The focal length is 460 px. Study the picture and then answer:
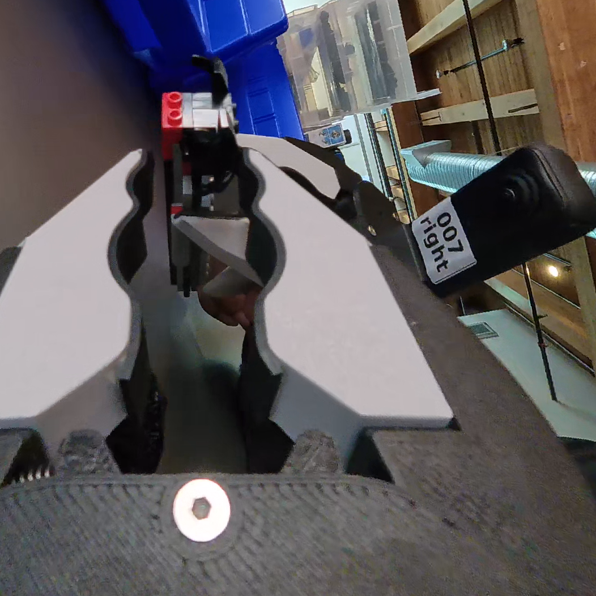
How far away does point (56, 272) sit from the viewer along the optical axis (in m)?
0.080

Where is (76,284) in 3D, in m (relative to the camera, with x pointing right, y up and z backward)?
(-0.041, 0.002, -0.079)

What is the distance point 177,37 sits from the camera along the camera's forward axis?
0.233m

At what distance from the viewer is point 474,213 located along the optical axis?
248 millimetres

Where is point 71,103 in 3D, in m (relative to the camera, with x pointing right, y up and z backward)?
(-0.098, 0.083, -0.170)

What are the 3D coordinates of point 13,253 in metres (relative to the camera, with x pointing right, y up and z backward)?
(-0.057, 0.008, -0.082)

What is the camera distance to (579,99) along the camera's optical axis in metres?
3.541

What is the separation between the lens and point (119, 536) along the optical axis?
5.2 cm

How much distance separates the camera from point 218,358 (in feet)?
1.138

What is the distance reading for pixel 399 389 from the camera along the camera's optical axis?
76 mm

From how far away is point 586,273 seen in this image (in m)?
4.039

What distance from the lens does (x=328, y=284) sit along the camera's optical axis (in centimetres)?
8.9
